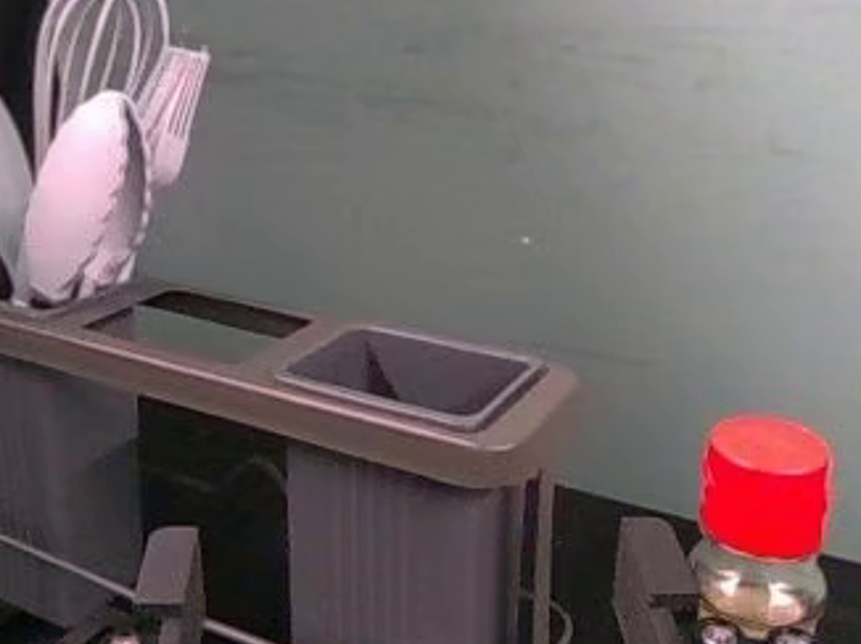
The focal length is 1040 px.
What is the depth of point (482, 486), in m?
0.254
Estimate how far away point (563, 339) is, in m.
0.850
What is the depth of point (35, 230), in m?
0.336
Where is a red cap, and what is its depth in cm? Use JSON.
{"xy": [764, 463], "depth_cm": 25.1}
